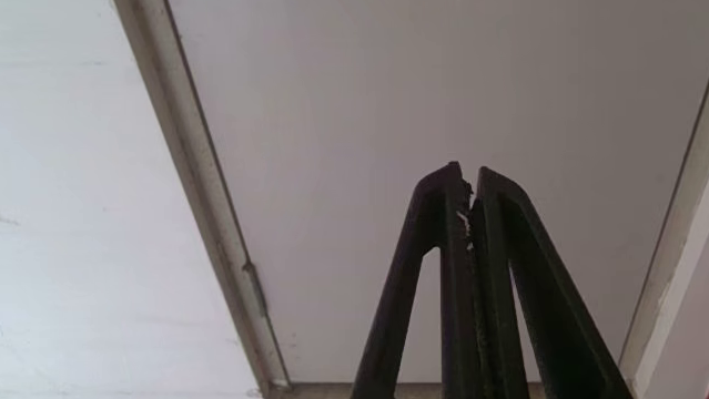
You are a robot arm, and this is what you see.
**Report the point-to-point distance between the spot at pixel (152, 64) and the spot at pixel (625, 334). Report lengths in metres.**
0.70m

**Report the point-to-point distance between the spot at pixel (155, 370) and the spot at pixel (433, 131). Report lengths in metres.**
0.58m

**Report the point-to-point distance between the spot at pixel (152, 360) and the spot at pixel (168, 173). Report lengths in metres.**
0.38m

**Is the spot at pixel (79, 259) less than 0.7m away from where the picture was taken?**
no

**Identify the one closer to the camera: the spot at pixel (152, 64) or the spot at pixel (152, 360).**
the spot at pixel (152, 64)

